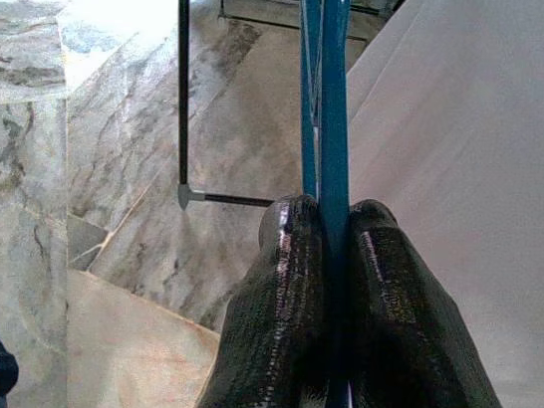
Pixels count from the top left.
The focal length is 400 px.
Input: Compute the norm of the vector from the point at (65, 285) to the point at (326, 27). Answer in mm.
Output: Straight line: 866 mm.
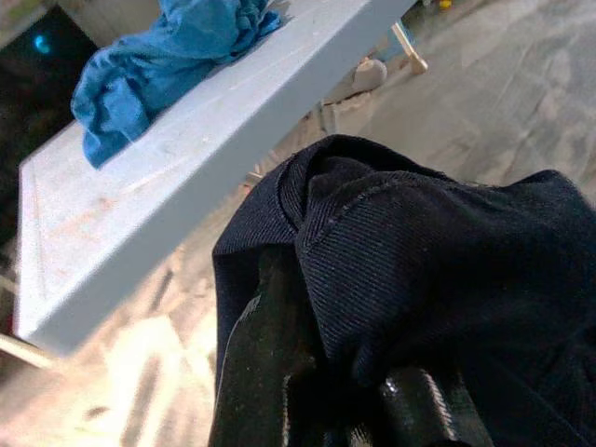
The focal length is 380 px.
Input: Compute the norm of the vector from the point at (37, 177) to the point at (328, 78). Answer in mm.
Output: Straight line: 624 mm.
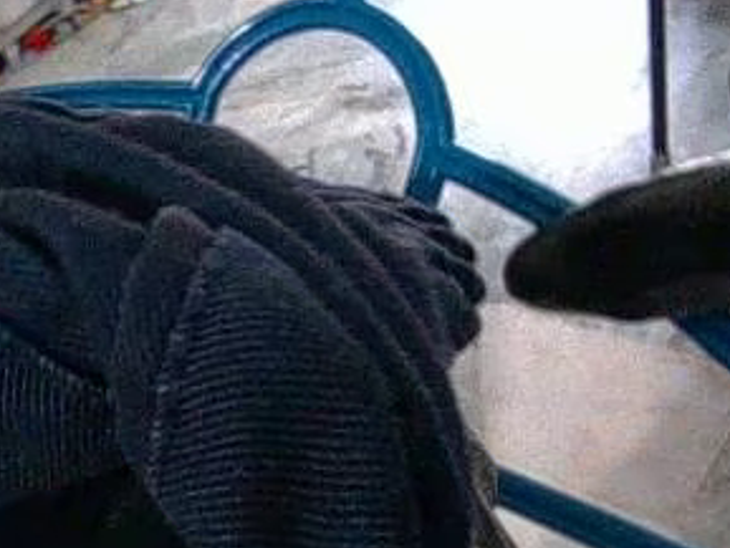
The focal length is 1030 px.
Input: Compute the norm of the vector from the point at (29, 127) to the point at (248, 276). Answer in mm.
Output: Straight line: 37 mm.
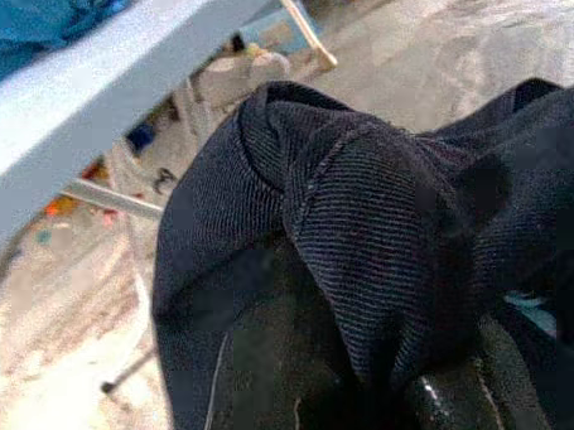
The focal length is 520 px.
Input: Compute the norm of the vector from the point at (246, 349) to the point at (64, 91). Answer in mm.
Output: Straight line: 463 mm.
